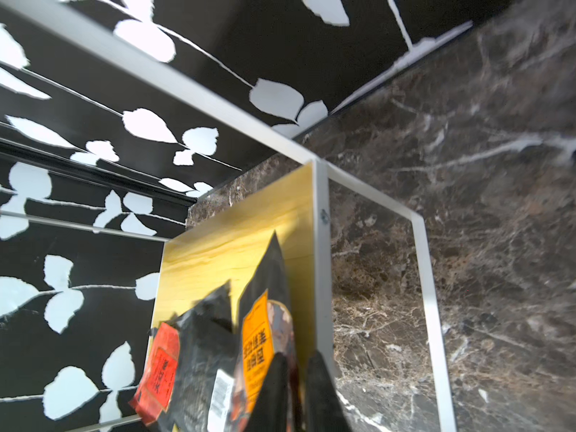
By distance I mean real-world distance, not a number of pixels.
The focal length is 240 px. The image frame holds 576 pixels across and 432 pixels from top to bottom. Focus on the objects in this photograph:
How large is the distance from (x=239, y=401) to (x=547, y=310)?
0.731 feet

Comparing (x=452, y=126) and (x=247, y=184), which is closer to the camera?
(x=452, y=126)

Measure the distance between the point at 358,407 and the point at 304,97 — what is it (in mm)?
393

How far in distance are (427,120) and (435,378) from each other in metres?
0.24

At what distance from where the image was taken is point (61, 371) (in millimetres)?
566

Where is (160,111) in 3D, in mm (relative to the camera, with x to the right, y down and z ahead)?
(-231, -175, 448)

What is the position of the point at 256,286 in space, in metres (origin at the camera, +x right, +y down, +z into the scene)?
(-0.020, 0.042, 0.154)

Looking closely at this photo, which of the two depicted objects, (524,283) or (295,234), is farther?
(524,283)

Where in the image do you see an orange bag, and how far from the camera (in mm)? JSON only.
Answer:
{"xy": [257, 348], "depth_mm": 134}

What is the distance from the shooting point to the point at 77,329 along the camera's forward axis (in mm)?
597

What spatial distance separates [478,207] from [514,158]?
4.6cm

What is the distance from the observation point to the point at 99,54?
0.307 feet

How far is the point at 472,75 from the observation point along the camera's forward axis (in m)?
0.24

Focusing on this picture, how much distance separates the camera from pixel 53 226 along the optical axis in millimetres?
607

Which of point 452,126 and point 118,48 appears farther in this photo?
point 452,126

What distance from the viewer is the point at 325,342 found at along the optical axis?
0.391 feet

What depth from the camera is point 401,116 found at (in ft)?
0.96

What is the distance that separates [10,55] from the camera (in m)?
0.35
